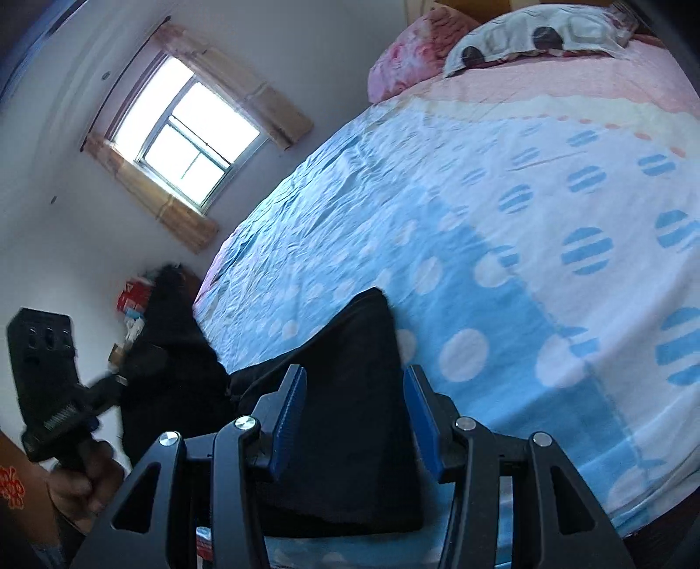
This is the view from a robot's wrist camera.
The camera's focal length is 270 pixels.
depth to pixel (449,126) - 368 mm
the blue dotted bed sheet at (437,218) camera depth - 222 mm
pixel (134,280) depth - 2134 mm
pixel (520,416)/pixel (221,187) farther from lens - pixel (221,187)
pixel (227,250) camera distance - 1196 mm
